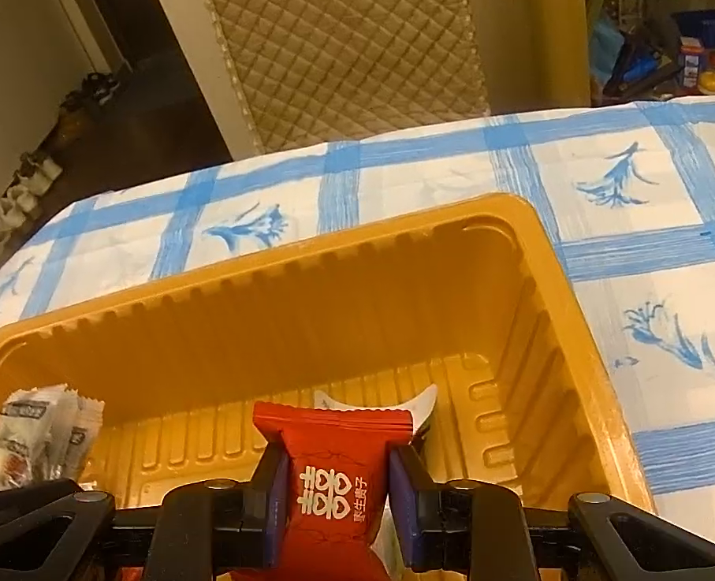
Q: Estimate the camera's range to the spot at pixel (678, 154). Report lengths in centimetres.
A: 32.5 cm
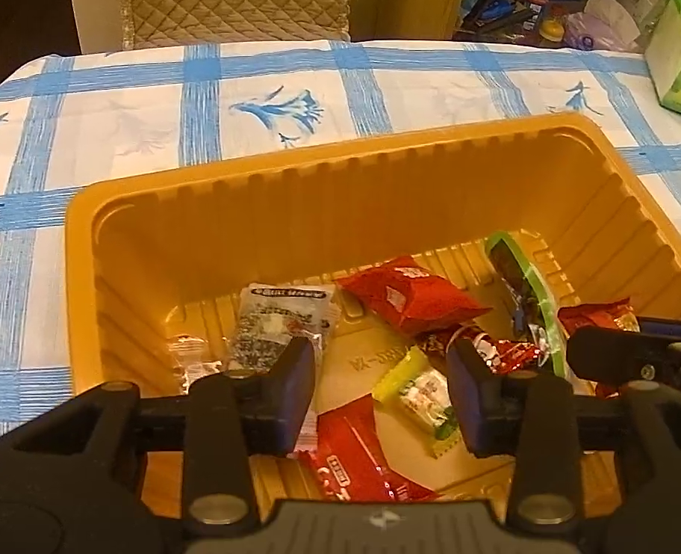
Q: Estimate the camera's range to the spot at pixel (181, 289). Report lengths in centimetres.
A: 26.7 cm
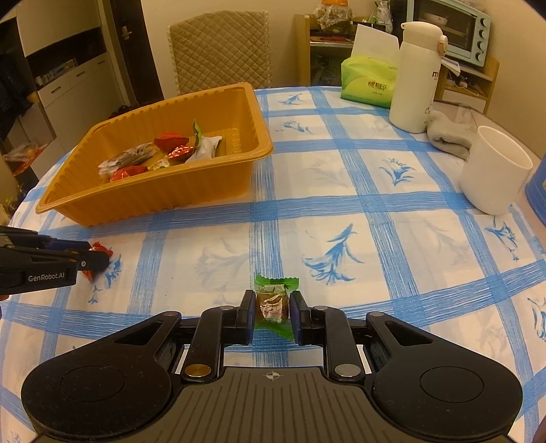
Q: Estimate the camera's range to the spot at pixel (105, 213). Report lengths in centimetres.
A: 24.4 cm
